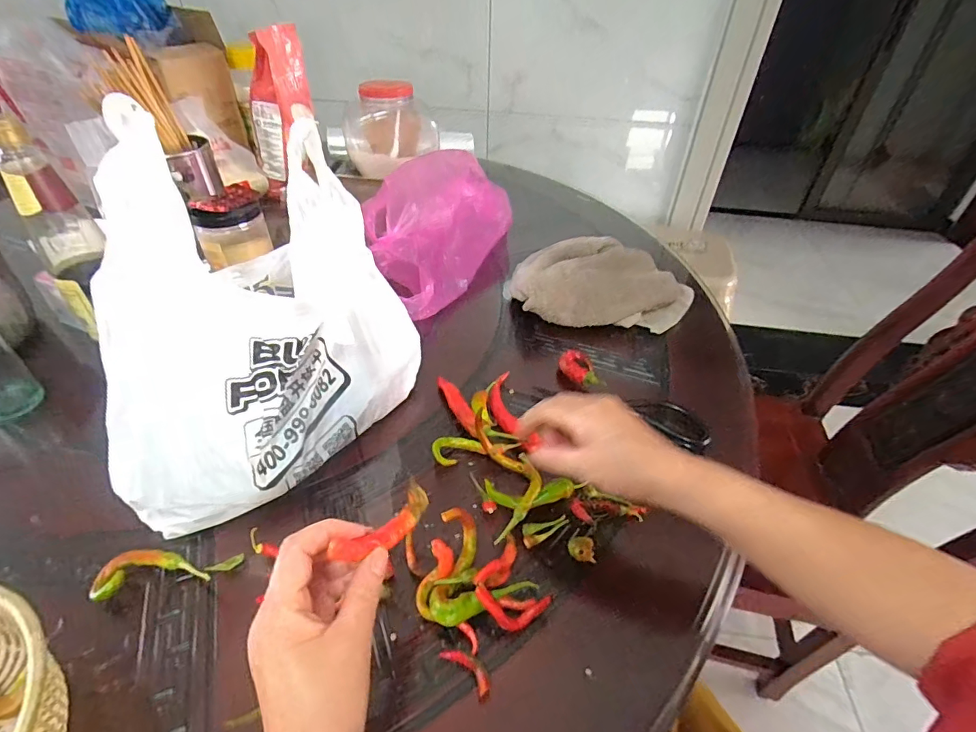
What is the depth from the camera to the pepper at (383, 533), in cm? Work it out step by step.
Edges: (333, 561), (425, 491)
Physical size across the line of sight: about 7.2 cm
Size in the image = sqrt((425 - 333)^2 + (561 - 491)^2) = 116 px
Focal length: about 470 px
Depth = focal length * physical size / size in the image = 470 * 7.2 / 116 = 29.2 cm
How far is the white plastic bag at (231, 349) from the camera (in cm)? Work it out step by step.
Edges: (150, 114), (150, 529)
Physical size across the line of sight: about 34.3 cm
Size in the image = 529 - 114 = 415 px
Depth = focal length * physical size / size in the image = 470 * 34.3 / 415 = 38.8 cm
